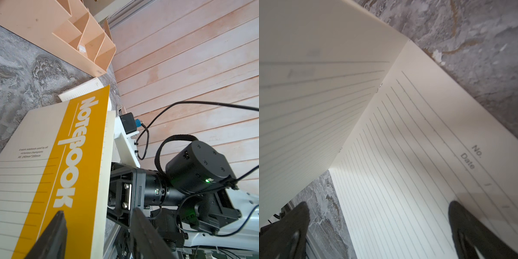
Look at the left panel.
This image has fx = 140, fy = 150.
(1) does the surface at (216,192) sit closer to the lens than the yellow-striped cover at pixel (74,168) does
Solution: no
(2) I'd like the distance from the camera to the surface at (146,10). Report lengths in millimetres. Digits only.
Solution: 705
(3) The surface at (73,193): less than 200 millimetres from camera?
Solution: yes
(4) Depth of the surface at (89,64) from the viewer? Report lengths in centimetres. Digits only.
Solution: 38.1
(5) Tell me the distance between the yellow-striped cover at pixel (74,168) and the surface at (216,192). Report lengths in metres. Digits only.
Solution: 0.233
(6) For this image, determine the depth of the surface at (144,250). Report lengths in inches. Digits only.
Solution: 2.8
